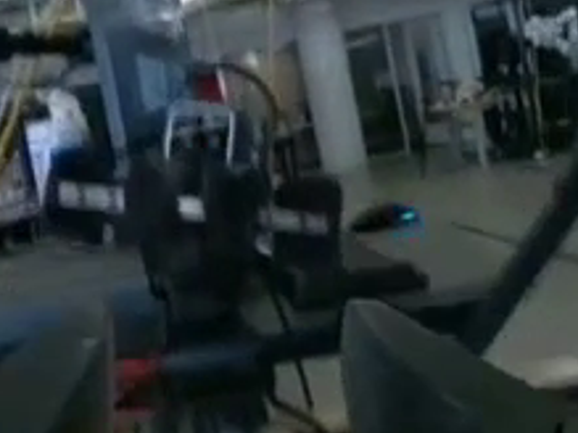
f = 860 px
Find the real distance, not the image one, between point (529, 1) and point (389, 344). Answer in cm. No need to be exact.
=> 491
Estimate how far from the lens point (389, 344) is. Answer in cm. No need to be exact.
=> 9
Which is further into the scene, point (354, 106) or point (241, 149)?
=> point (354, 106)
What is the direct line distance between point (143, 188) and point (241, 149)? Answer in cm. No need to be exact.
=> 8
Depth order question: does point (143, 188) come after point (449, 109) going away from the camera?
=> no
Calculate the distance from point (449, 109) to point (354, 106). Answer in cm. No need to be exact.
=> 50
